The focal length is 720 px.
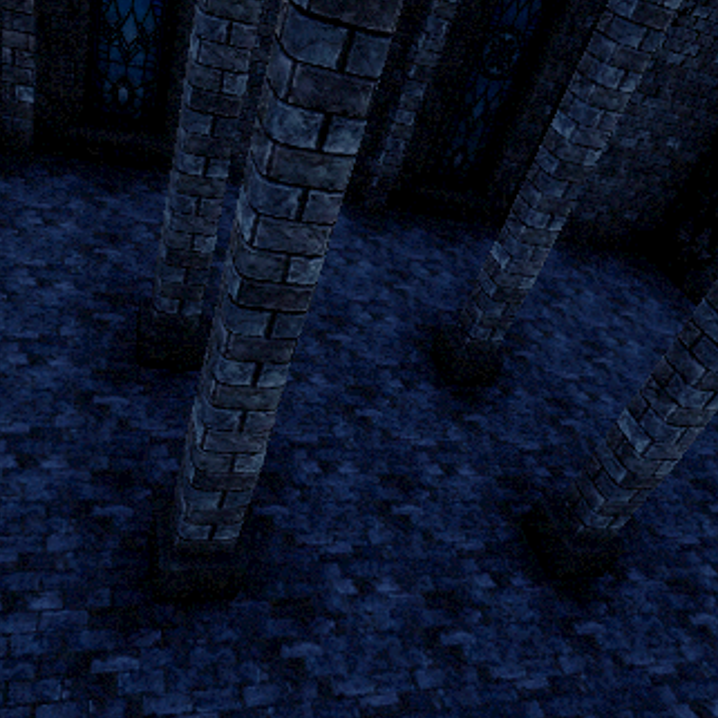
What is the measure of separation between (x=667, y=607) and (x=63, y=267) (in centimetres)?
816

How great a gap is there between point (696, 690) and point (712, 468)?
391 cm

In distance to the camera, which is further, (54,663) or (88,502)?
(88,502)

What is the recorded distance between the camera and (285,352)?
4.58m

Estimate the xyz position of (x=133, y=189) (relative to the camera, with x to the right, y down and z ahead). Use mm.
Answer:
(-3589, -2662, 11287)

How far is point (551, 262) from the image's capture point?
14.0 meters

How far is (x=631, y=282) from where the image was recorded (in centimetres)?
1442

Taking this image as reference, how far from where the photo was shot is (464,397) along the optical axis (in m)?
9.55

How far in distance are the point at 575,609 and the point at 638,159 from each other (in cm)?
999

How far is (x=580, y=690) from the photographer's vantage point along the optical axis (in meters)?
6.45

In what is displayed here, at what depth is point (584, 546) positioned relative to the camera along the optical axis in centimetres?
721

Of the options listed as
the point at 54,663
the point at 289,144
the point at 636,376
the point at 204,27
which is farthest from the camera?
the point at 636,376

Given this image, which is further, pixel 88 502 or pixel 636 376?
pixel 636 376

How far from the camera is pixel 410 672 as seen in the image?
6.05m

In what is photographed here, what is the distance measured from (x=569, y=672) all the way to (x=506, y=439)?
314 cm

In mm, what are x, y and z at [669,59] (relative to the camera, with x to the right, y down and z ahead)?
(5414, -5220, 13023)

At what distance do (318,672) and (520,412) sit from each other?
4.96m

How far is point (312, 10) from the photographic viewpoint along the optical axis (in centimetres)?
336

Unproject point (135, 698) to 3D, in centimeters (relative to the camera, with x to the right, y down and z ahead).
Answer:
(-167, 253, 515)

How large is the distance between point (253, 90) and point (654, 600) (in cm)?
926

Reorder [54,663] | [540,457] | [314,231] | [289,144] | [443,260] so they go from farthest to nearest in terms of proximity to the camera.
[443,260] > [540,457] > [54,663] > [314,231] > [289,144]

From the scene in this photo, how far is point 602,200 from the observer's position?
47.9 ft

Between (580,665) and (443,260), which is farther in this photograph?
(443,260)
